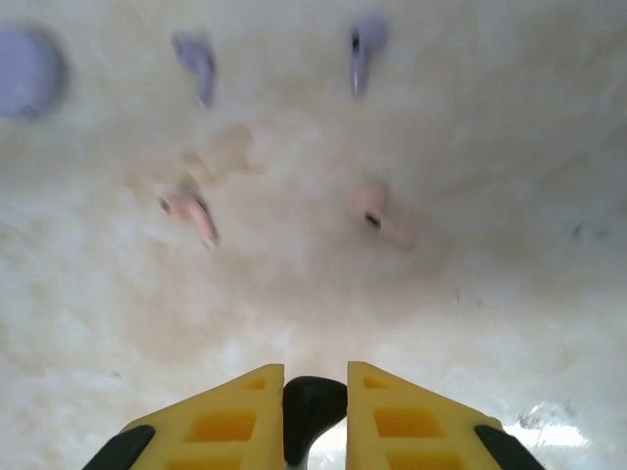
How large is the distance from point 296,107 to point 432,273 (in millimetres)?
97

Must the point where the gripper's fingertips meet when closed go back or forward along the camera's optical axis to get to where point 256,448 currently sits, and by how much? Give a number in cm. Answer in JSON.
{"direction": "back", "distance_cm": 3.5}

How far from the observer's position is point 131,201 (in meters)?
0.202

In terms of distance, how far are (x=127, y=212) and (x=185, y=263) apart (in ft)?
0.144

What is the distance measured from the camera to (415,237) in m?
0.164

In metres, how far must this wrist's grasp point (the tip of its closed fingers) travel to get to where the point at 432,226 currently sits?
0.094

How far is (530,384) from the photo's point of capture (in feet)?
0.497

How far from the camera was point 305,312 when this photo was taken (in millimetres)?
176

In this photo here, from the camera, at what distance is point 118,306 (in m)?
0.203

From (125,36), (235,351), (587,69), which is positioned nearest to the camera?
(587,69)

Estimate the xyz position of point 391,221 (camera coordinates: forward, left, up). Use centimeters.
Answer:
(16.6, -3.3, 0.7)

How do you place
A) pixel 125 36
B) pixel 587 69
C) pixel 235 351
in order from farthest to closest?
pixel 125 36, pixel 235 351, pixel 587 69

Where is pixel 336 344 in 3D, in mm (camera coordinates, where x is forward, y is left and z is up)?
(172, -10, -47)

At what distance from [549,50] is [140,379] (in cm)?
24.1

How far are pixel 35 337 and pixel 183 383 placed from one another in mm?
98

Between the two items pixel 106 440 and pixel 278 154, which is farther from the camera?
pixel 106 440

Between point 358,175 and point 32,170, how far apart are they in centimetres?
18.9

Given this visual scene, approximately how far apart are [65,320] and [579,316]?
25.0cm

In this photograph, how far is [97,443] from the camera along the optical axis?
8.06 inches

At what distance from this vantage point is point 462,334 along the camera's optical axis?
158mm

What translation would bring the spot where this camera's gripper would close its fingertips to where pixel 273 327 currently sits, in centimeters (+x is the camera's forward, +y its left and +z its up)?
(8.7, 1.9, -0.6)

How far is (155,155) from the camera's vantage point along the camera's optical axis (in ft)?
0.652

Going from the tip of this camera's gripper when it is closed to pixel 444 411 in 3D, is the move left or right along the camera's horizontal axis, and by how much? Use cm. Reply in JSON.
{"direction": "right", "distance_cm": 2.3}

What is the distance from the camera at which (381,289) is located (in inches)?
6.60

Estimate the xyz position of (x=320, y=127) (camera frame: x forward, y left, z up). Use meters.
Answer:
(0.176, -0.003, 0.051)

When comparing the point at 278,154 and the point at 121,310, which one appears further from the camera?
the point at 121,310
